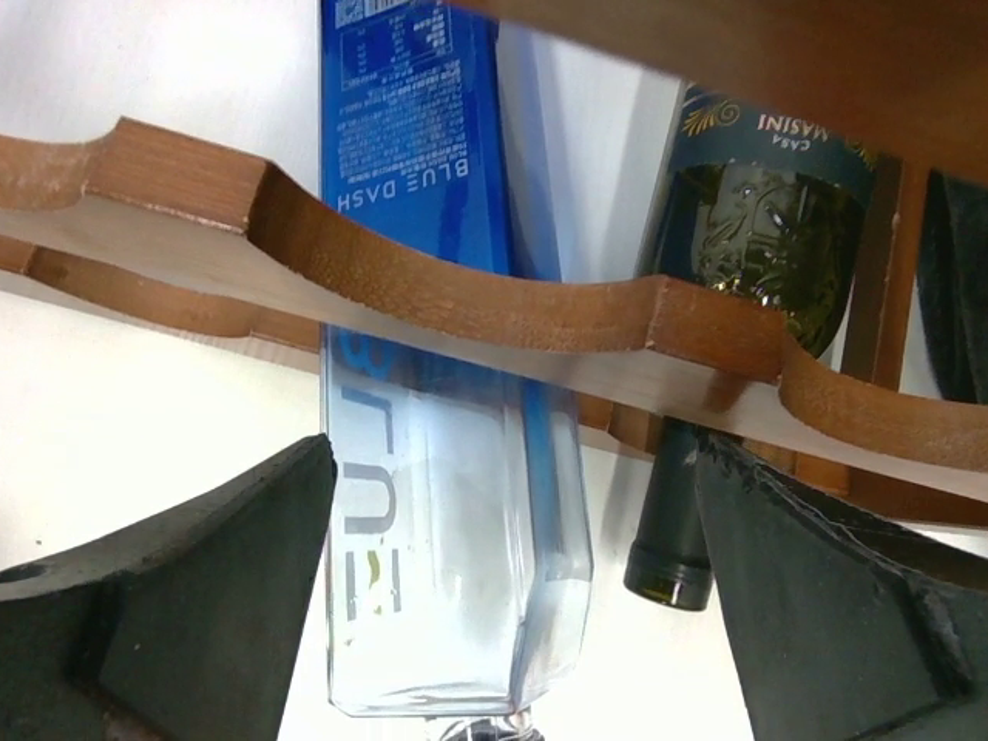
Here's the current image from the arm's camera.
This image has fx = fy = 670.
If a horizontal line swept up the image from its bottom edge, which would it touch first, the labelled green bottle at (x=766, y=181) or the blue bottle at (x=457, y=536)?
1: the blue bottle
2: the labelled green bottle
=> 1
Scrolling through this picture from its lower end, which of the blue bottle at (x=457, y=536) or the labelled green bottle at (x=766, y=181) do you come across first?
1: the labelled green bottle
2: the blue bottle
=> 2
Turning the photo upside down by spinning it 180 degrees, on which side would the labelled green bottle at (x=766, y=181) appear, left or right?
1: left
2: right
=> 1
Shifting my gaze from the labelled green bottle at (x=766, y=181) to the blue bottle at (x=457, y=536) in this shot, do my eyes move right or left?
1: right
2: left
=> 2
